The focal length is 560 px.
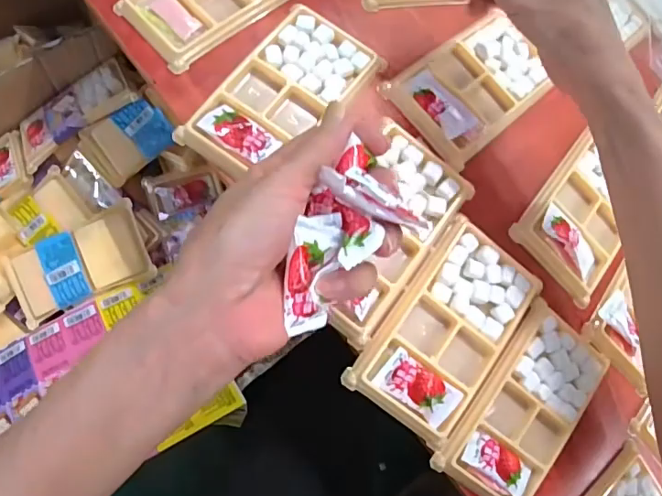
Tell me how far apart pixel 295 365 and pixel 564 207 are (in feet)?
0.898

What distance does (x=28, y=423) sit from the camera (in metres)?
0.236

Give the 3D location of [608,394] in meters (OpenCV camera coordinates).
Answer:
(0.210, 0.105, 0.377)

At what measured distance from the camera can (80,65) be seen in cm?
53.8

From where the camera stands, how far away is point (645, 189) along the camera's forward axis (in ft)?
0.879

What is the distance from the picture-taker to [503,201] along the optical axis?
389mm

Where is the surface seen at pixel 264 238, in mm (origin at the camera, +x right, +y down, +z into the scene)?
(-28, -4, 242)

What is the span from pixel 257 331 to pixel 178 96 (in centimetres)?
19.5

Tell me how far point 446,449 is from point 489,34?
0.306 metres

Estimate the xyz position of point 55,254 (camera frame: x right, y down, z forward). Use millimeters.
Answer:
(-260, 1, 487)

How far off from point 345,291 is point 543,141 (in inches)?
8.83

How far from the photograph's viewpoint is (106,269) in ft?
1.649

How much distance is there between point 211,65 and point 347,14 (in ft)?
0.359

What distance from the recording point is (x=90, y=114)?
0.504 metres

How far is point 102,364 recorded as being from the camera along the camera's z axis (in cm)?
23.7

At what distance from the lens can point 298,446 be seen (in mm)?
488

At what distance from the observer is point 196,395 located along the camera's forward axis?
246mm

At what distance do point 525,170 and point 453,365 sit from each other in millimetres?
153
